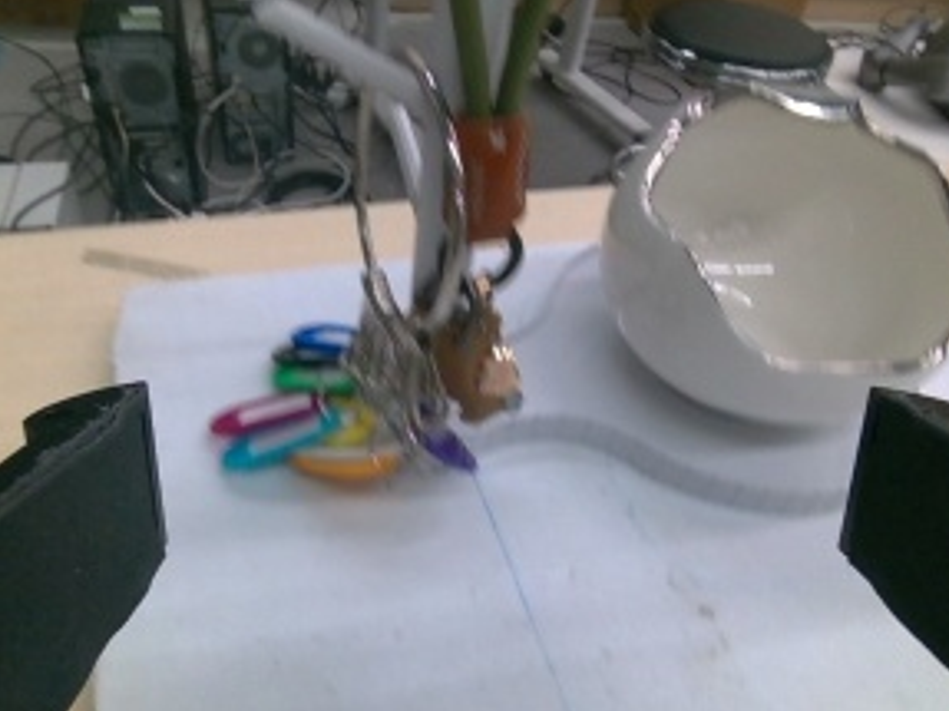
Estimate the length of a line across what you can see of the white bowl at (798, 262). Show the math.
True span ~ 13.3 cm
Opposite edges: (667, 378), (901, 144)
Span in pixels = sqrt((901 - 667)**2 + (378 - 144)**2) = 331 px
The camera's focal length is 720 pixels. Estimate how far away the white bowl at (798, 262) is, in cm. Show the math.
Depth = focal length * true span / span in pixels = 720 * 13.3 / 331 = 28.9 cm
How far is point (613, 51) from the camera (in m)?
2.287
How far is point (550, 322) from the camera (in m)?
0.327
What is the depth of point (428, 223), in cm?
22.1
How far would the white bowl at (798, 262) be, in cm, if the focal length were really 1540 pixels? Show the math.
Depth = focal length * true span / span in pixels = 1540 * 13.3 / 331 = 61.9 cm
